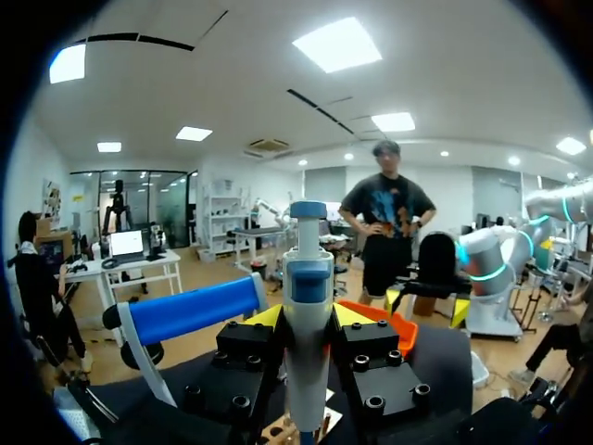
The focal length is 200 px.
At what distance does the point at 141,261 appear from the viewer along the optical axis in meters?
1.24

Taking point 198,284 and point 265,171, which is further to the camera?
point 265,171

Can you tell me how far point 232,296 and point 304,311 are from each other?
31.1 cm

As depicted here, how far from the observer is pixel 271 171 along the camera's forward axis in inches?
224.41

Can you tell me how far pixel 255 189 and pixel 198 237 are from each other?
6.700ft

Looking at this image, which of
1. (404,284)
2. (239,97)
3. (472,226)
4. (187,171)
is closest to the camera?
(404,284)

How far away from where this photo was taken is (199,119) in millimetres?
2415

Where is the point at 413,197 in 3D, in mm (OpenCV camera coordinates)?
(668, -218, 1079)

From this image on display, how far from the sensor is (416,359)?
0.42 meters

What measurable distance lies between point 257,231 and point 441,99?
3.56 m

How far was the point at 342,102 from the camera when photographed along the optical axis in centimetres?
217.5

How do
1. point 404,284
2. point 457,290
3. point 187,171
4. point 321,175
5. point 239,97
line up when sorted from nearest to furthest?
point 457,290 < point 404,284 < point 239,97 < point 187,171 < point 321,175

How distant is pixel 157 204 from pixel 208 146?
7.523 ft

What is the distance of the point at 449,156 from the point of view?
10.790 ft

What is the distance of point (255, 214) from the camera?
3063 millimetres

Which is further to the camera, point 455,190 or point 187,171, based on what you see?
point 187,171

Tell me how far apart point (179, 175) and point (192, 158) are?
0.70 meters

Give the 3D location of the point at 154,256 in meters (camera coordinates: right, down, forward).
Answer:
(-1.410, 0.225, 1.425)

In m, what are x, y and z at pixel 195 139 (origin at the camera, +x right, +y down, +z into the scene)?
(-2.179, -1.837, 3.150)

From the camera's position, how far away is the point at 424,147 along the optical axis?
3190 mm

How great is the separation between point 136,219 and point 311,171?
5.64 meters

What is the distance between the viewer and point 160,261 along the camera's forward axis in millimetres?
1335

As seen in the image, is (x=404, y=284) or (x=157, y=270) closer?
(x=404, y=284)
